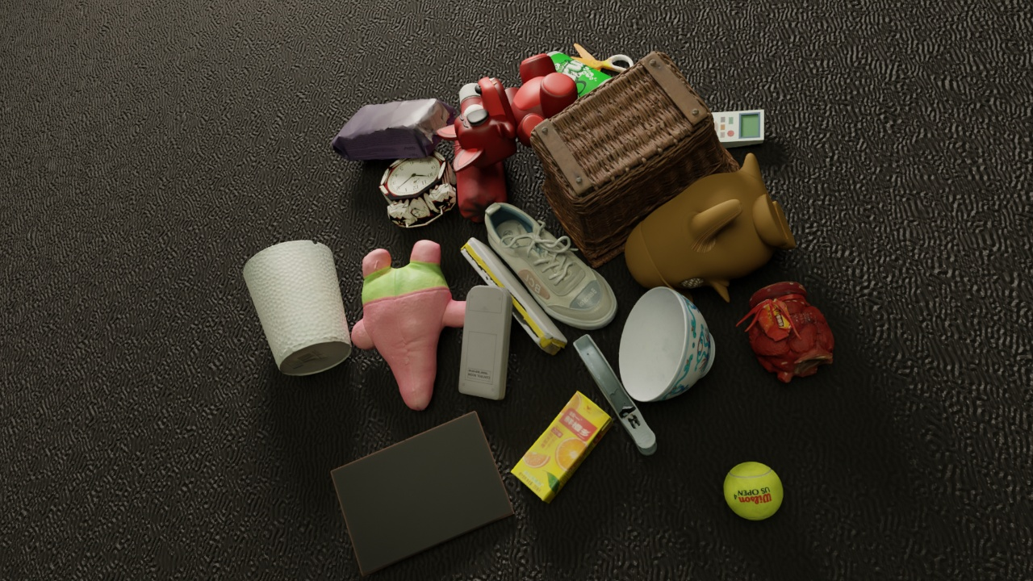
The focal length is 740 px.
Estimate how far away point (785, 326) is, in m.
0.851
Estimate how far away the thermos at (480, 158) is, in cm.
114.8
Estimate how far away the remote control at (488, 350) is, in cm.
100.6
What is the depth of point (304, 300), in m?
1.018
